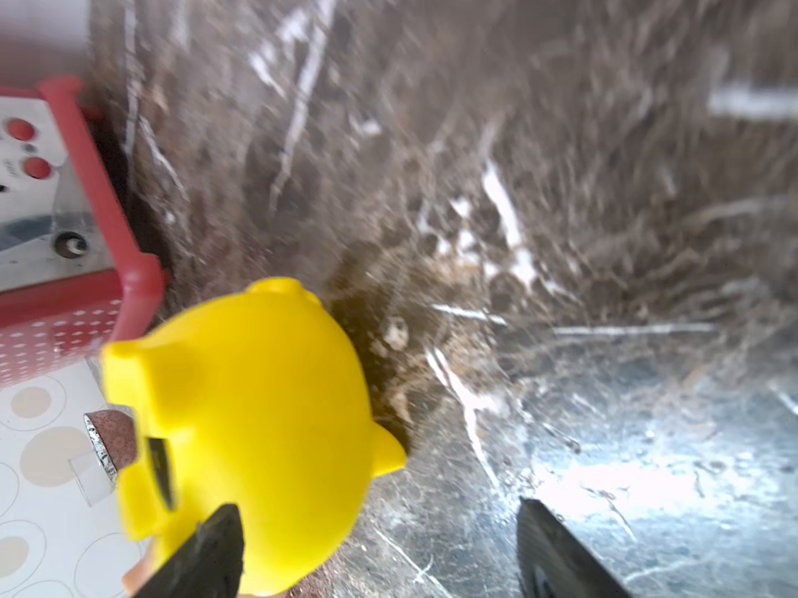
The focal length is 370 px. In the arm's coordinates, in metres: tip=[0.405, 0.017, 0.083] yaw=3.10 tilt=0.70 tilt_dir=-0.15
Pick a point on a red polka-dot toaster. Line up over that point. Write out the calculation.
Red polka-dot toaster: at (3, 274)
Where the gripper would land: (499, 393)
Gap right in the picture ≈ -0.293 m
Gap up in the picture ≈ 0.010 m
Picture right, in the arm's axes = (cos(yaw), sin(yaw)) = (cos(3.10), sin(3.10)) = (-0.999, 0.042)
Picture up, in the arm's axes = (-sin(yaw), cos(yaw)) = (-0.042, -0.999)
Move = gap right × picture right + gap up × picture up = -0.293 × (-0.999, 0.042) + 0.010 × (-0.042, -0.999) = (0.292, -0.022) m
Target = tip + move = (0.405, 0.017) + (0.292, -0.022) = (0.697, -0.005) m
Distance to move = √(0.292² + (-0.022)²) = 0.293 m
Lined up before moving (within 0.02 m)? 0.293 ≥ 0.02, so no
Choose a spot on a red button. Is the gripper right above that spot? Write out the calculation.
Red button: at (17, 127)
Where the gripper would land: (499, 393)
Gap right in the picture ≈ -0.340 m
Gap up in the picture ≈ 0.093 m
Picture right, in the arm's axes = (cos(yaw), sin(yaw)) = (cos(3.10), sin(3.10)) = (-0.999, 0.042)
Picture up, in the arm's axes = (-sin(yaw), cos(yaw)) = (-0.042, -0.999)
Move = gap right × picture right + gap up × picture up = -0.340 × (-0.999, 0.042) + 0.093 × (-0.042, -0.999) = (0.336, -0.107) m
Target = tip + move = (0.405, 0.017) + (0.336, -0.107) = (0.741, -0.090) m
Distance to move = √(0.336² + (-0.107)²) = 0.353 m
Lined up (within 0.02 m)? 0.353 ≥ 0.02, so no
